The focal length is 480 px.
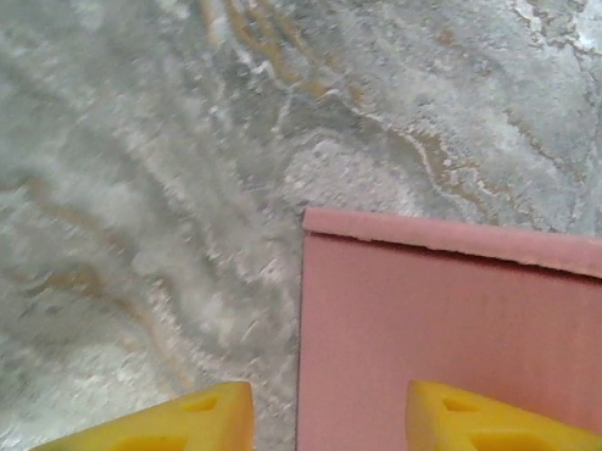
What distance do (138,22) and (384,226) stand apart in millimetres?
72

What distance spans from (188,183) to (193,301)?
3.0cm

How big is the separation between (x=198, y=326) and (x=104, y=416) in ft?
0.095

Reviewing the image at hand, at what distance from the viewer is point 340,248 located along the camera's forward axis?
12.6 centimetres

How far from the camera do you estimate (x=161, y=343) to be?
0.385 feet

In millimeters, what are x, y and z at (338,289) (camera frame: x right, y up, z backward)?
(10, -17, -127)

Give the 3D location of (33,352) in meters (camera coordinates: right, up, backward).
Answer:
(-0.056, -0.027, -0.102)

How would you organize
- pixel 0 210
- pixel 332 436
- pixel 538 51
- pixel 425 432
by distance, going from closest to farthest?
pixel 425 432
pixel 0 210
pixel 332 436
pixel 538 51

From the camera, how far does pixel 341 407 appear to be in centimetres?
12.5

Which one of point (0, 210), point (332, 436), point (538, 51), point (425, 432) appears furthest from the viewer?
point (538, 51)

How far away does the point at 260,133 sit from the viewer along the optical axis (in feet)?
0.420

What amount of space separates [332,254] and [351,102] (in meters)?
0.048

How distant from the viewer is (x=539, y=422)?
0.069 meters

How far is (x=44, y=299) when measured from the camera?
0.335 feet

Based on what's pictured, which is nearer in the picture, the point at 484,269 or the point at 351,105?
the point at 484,269

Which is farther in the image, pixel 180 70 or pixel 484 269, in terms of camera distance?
pixel 180 70

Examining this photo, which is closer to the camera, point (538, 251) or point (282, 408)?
point (538, 251)

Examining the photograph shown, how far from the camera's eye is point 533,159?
0.206m

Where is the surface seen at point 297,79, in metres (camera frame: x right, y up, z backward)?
(-0.001, 0.040, -0.133)

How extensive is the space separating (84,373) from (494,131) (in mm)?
165

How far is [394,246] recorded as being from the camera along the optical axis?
0.365 feet

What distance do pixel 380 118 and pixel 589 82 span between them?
0.145 metres

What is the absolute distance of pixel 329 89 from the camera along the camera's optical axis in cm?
14.0
